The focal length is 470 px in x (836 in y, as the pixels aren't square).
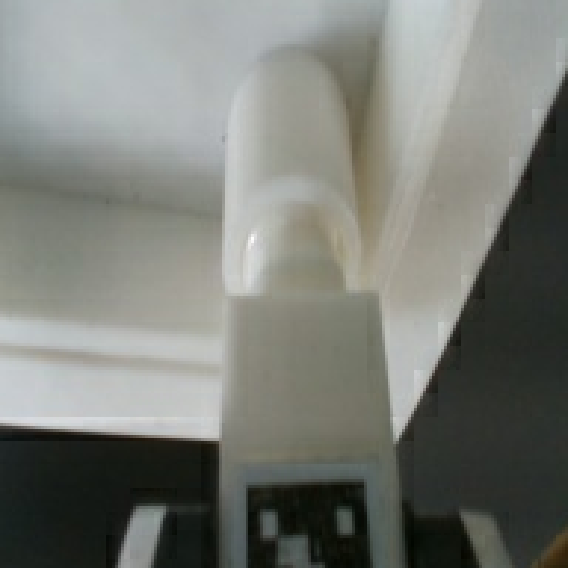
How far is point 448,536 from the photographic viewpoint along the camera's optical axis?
0.248 ft

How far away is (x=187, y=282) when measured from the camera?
0.123m

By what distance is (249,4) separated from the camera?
0.108 m

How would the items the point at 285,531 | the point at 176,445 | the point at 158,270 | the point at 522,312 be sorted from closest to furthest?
the point at 285,531
the point at 158,270
the point at 522,312
the point at 176,445

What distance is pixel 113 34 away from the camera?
0.356 ft

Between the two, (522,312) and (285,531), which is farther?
(522,312)

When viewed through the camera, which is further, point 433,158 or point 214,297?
point 214,297

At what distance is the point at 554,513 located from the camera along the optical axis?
25.3 centimetres

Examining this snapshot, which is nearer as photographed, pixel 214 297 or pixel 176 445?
pixel 214 297

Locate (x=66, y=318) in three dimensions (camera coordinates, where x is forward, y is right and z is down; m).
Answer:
(0.112, -0.052, 0.005)

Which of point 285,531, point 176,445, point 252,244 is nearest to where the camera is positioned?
point 285,531

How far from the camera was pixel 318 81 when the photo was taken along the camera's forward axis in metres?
0.110

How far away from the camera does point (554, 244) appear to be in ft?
0.511

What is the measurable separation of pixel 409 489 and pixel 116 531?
0.146 metres

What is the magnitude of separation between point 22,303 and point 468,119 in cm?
10.4

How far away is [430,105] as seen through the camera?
0.095 meters

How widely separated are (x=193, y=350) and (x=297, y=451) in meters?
0.054

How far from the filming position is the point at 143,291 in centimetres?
11.9

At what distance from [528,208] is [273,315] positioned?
0.348ft

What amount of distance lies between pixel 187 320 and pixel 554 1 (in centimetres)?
8.7

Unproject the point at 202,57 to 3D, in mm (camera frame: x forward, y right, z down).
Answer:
(112, -19, -30)

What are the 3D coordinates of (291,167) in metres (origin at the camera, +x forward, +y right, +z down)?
(0.096, 0.002, -0.014)
